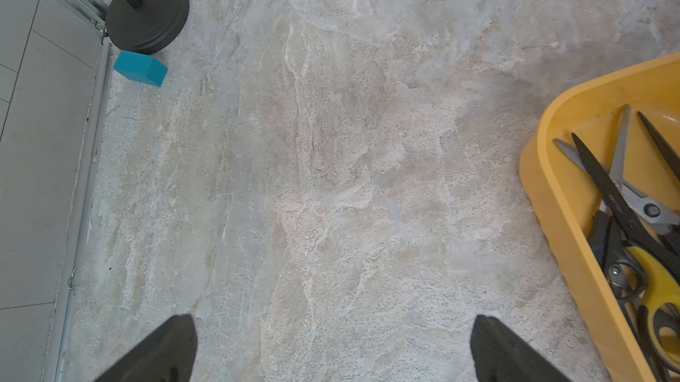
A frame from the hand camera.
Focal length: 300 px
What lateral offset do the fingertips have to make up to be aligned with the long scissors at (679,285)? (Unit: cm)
24.6 cm to the right.
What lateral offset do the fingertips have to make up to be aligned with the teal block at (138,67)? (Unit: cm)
23.2 cm to the left.
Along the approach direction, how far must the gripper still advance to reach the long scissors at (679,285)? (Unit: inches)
About 3.5 in, forward only.
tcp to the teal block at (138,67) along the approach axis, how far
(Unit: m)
Looks like 0.297 m.
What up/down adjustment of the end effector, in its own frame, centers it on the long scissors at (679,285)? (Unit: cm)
Shift 8.7 cm down.
